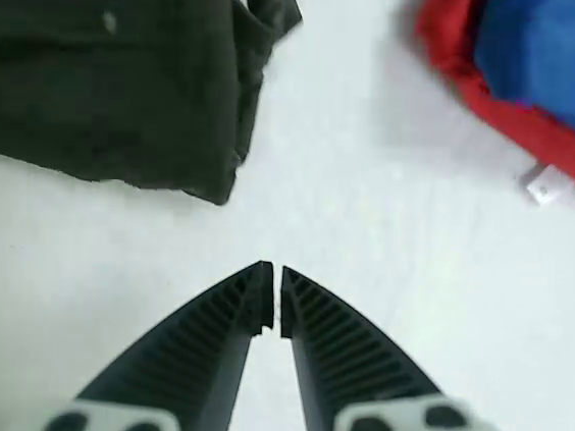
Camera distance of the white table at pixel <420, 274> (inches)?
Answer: Approximately 8.0 inches.
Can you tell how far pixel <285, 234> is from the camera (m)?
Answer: It's roughly 0.199 metres from the lens.
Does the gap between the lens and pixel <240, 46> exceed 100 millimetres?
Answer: yes
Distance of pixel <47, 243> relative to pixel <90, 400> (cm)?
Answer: Looks like 13.3 centimetres.
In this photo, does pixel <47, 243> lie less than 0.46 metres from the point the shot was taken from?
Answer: yes
